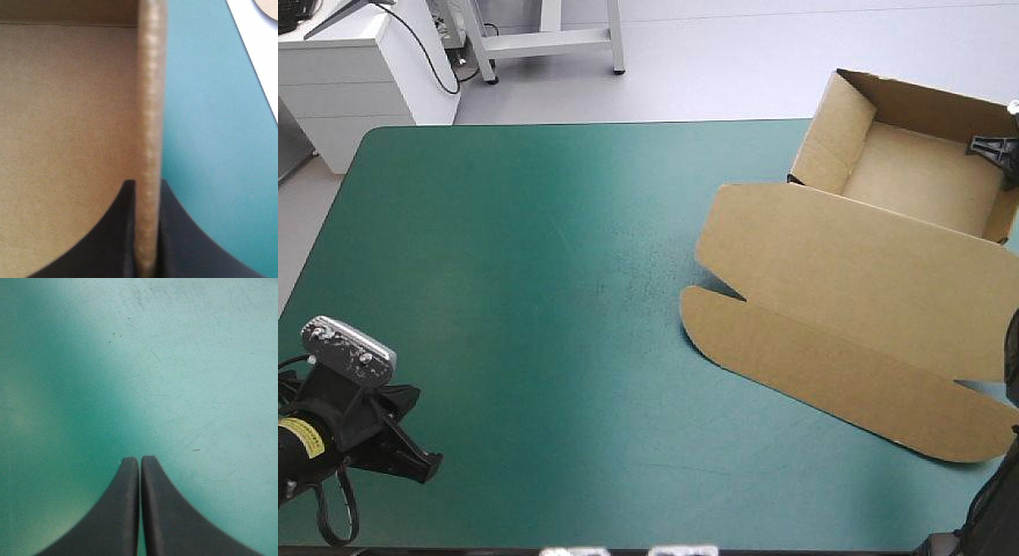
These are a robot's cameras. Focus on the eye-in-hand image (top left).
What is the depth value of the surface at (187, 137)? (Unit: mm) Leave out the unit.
273
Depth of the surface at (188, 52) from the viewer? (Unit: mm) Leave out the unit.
277
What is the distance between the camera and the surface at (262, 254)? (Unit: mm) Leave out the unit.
264
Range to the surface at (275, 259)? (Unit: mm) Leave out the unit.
263
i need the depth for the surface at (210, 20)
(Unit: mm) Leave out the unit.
276
